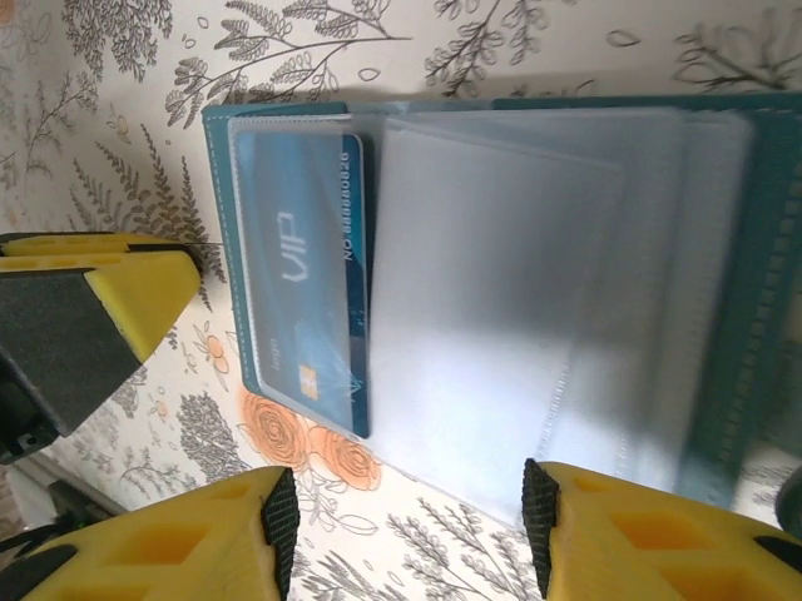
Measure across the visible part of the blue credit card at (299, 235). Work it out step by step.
Physical size ≈ 8.7 cm
Edges: (297, 131), (304, 407)
Size in pixels = √((304 − 297)² + (407 − 131)²) = 276 px
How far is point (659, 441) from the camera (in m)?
0.101
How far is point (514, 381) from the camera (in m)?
0.113
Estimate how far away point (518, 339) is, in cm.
10.9
